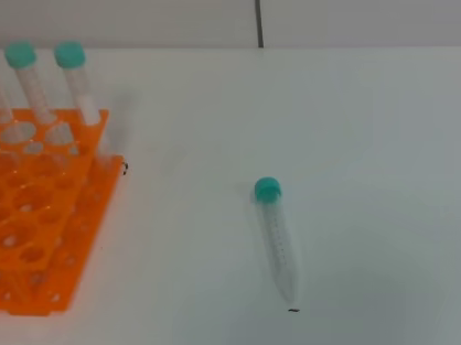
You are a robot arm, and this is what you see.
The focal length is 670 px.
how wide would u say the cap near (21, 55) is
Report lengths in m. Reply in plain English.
Width-wise, the cap near (21, 55) comes in at 0.02 meters.
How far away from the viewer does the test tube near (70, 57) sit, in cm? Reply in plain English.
The range from the camera to the test tube near (70, 57) is 50 centimeters.
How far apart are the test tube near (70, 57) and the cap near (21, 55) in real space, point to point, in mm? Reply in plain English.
A string stretched from the test tube near (70, 57) to the cap near (21, 55) would measure 36 millimeters.
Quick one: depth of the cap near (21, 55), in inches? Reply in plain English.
The distance between the lens and the cap near (21, 55) is 20 inches.
